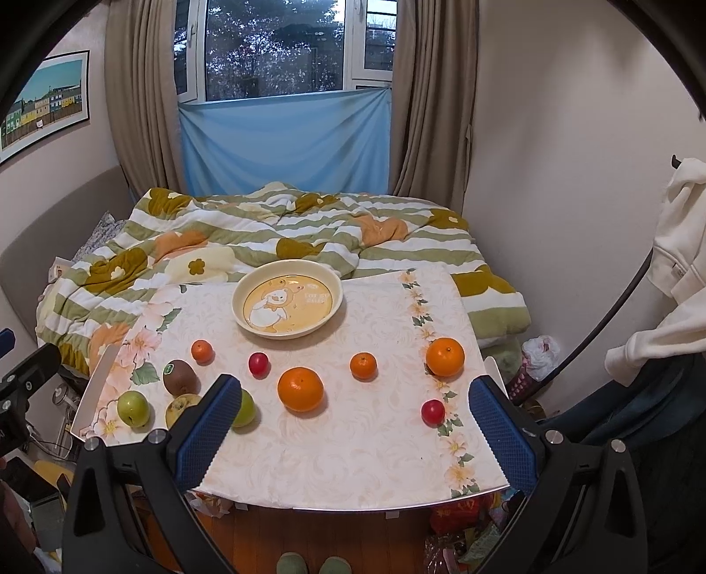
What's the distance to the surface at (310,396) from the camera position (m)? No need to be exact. About 0.31 m
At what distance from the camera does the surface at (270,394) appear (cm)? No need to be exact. About 35 cm
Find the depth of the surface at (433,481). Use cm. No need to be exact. About 26 cm
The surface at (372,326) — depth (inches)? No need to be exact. About 18 in
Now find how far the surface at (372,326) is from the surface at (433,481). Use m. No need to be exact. About 0.27 m
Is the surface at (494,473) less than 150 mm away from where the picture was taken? No
